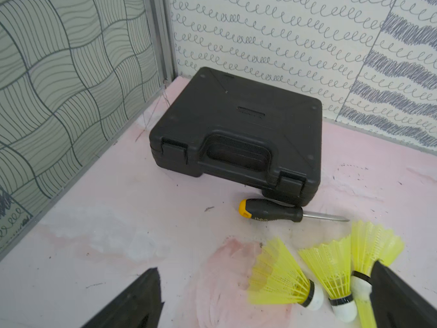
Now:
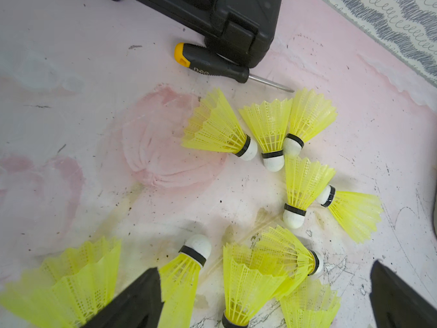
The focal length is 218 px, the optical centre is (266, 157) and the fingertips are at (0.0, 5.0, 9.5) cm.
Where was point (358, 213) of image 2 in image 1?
out of view
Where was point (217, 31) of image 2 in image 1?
[272, 185]
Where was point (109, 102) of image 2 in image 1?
[188, 262]
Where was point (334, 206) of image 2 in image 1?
out of view
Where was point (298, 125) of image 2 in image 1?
[363, 260]
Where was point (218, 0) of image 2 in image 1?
[271, 164]
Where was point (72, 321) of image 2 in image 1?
out of view
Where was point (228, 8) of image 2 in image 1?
[279, 168]
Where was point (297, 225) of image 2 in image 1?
out of view
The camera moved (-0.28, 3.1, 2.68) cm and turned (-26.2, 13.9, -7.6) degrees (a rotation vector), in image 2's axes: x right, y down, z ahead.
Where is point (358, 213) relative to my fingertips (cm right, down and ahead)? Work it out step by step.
In image 1: out of view, so can't triangulate
Estimated depth ≈ 27.8 cm
Right of the camera ≈ 11.7 cm
Down from the camera ≈ 6.8 cm
Offset = (right, down, depth) − fingertips = (11.7, 6.8, 27.8) − (0.0, 5.0, 9.5) = (11.7, 1.8, 18.3) cm
Between the fingers? no
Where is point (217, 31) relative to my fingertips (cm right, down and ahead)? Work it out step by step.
In image 1: (272, 185)
Lens distortion: small, but non-square pixels can throw off triangulation
Estimated depth ≈ 23.8 cm
Right of the camera ≈ -5.4 cm
Down from the camera ≈ -12.9 cm
Offset = (right, down, depth) − fingertips = (-5.4, -12.9, 23.8) − (0.0, 5.0, 9.5) = (-5.4, -17.9, 14.3) cm
Between the fingers? no
